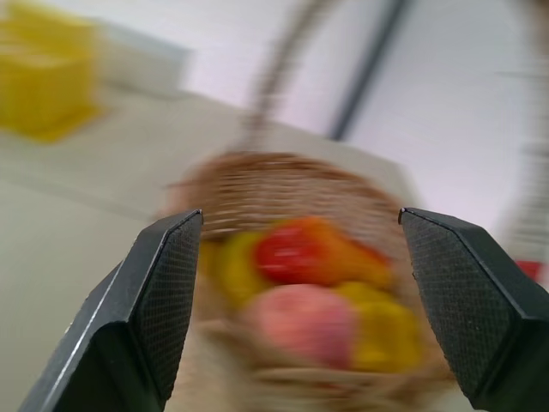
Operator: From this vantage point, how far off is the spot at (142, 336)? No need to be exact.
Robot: Approx. 6 cm
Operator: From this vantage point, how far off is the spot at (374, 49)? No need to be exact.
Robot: Approx. 81 cm
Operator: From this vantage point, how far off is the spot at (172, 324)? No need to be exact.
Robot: Approx. 7 cm
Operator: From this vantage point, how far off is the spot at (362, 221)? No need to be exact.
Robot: Approx. 29 cm
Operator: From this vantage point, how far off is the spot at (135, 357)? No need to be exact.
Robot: Approx. 6 cm
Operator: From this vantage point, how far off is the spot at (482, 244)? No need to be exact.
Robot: Approx. 7 cm
